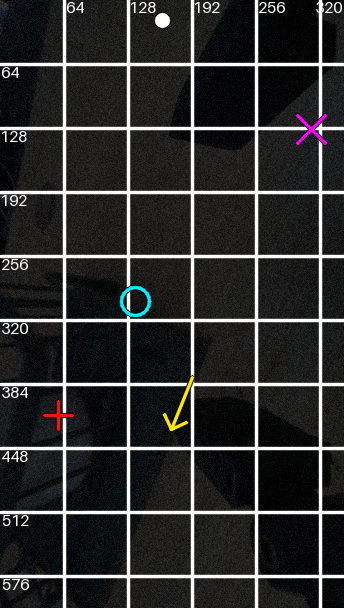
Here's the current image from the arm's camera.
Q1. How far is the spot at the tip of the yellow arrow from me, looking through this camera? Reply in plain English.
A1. 18.8 cm, roughly.

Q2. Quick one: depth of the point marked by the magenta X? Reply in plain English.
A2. I'd estimate 14.4 cm.

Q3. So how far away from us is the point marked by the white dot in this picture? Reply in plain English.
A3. Somewhere near 21.1 cm.

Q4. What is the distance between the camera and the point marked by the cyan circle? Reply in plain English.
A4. It's 22.3 cm away.

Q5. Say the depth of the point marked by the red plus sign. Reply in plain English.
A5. It's about 15.8 cm away.

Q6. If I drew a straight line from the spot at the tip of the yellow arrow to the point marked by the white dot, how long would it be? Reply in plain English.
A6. About 27.0 cm.

